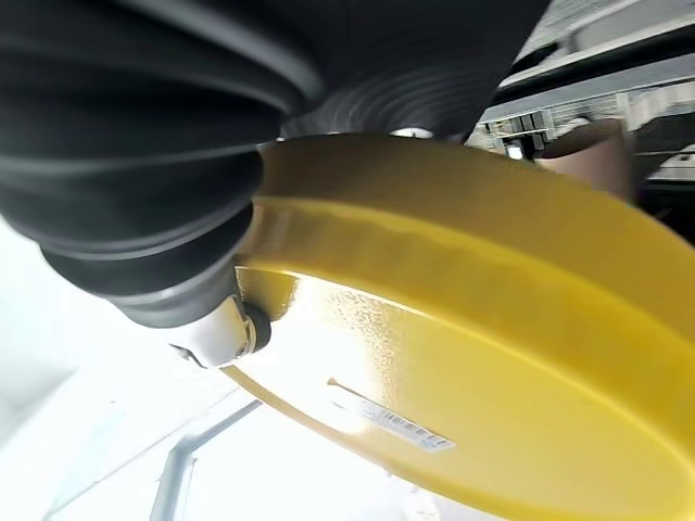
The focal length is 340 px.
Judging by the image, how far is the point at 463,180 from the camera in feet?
0.233

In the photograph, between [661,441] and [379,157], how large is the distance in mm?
78

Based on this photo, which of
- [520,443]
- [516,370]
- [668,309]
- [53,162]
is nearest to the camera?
[53,162]

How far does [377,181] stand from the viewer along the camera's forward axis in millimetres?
75

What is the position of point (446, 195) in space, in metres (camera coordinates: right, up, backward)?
(0.024, 0.017, -0.070)

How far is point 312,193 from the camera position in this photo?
3.07 inches

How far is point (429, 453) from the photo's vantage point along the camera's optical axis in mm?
183

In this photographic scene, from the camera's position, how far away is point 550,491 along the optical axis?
0.145 m

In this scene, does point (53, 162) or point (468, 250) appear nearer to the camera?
point (53, 162)

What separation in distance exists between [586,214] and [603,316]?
0.065 ft

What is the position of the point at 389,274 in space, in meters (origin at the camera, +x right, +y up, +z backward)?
(0.012, 0.001, -0.068)

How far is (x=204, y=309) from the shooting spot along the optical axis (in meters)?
0.079

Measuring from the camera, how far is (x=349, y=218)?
2.89 inches

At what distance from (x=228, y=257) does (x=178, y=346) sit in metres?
0.036

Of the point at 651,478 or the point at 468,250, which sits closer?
the point at 468,250

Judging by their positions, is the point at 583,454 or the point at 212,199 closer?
the point at 212,199

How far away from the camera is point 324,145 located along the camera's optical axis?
0.085 metres

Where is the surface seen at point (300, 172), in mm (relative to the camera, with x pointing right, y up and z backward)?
(-7, 26, -82)

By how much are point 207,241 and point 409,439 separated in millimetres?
161

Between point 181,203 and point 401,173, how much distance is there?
0.046 meters

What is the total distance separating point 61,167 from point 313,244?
0.045 meters

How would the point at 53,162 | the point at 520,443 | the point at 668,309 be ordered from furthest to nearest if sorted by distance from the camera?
the point at 520,443, the point at 668,309, the point at 53,162

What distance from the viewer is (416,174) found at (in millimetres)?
74
